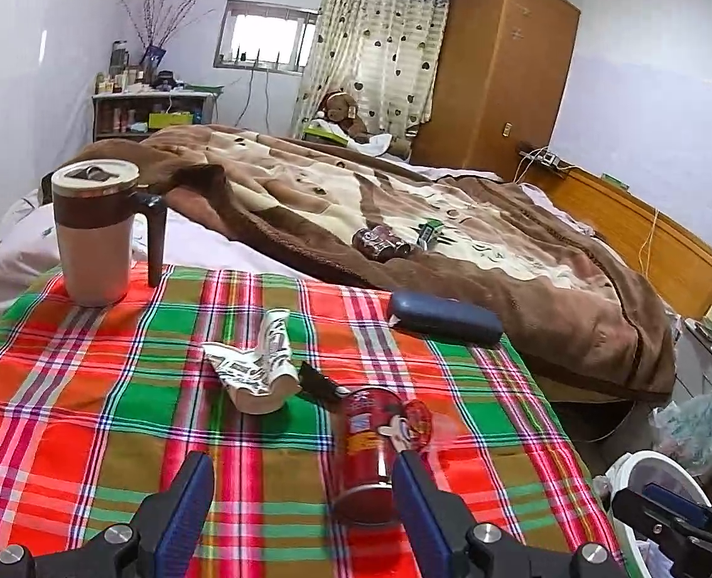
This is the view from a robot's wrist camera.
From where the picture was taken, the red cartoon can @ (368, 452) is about 207 mm away.
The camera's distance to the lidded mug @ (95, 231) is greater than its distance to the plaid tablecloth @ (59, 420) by 87 mm.
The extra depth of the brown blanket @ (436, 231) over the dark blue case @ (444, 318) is 482 mm.
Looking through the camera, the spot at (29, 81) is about 1013 mm away.
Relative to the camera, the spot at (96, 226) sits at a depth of 283 mm.
